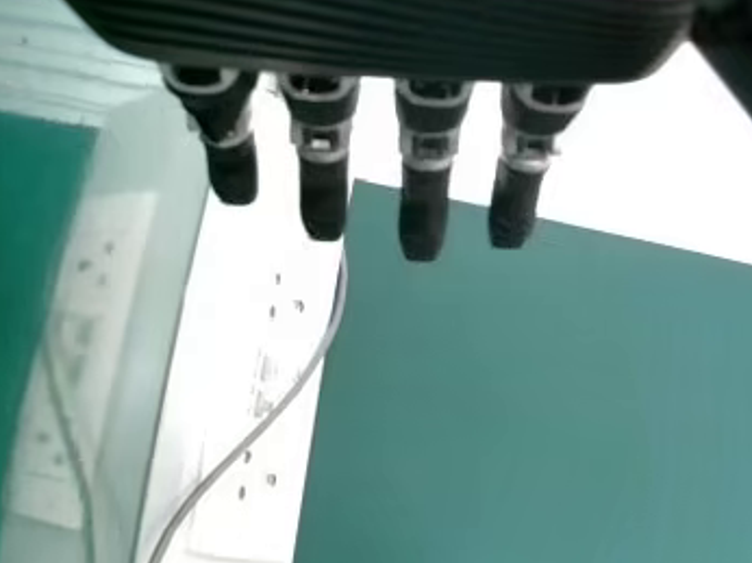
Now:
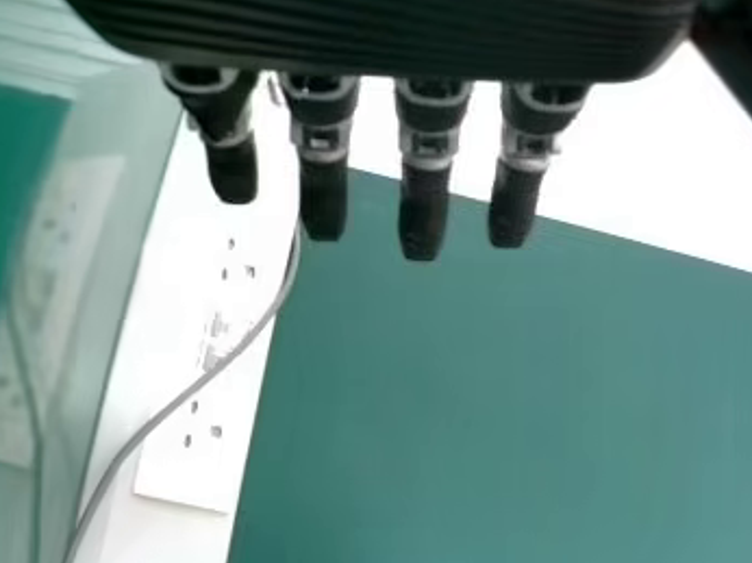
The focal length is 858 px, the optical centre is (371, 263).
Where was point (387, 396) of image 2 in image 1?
[445, 430]
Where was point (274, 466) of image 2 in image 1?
[331, 509]
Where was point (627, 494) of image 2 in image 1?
[692, 517]
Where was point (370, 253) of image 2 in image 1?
[421, 279]
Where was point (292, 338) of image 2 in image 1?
[342, 373]
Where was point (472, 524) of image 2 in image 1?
[537, 558]
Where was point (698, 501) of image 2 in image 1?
out of view
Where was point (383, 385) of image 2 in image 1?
[440, 419]
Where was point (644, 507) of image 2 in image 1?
[709, 529]
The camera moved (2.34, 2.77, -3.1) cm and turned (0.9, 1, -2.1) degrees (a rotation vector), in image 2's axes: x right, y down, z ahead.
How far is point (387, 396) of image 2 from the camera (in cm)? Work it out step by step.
Match in image 1: (445, 430)
Lens distortion: small
With the camera's turn undone = (445, 430) rotated by (-0.9, -1, 2.1) degrees = (424, 446)
Disparity in y = 446 - 396 = 50 px
Pixels from centre = 446 - 263 = 183 px
Depth = (focal length * move down - pixels from centre * move ahead) / disparity = (858 * 2.77 - 183 * (-3.1)) / 50 = (2376.66 - (-567.3)) / 50 = 2943.96 / 50 = 58.9 cm
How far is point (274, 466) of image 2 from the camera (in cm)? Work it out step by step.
Match in image 1: (331, 509)
Lens distortion: too large to triangulate
Estimated depth ≈ 54.6 cm
